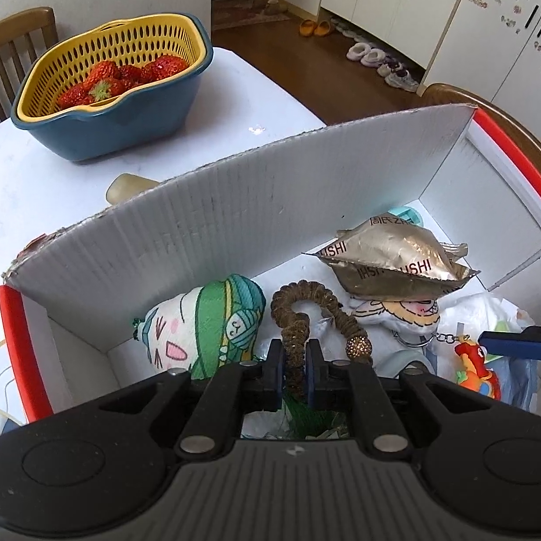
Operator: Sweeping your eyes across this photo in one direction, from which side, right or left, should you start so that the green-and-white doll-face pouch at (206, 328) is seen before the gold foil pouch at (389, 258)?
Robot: left
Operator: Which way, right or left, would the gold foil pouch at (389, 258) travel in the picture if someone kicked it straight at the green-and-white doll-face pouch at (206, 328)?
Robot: left
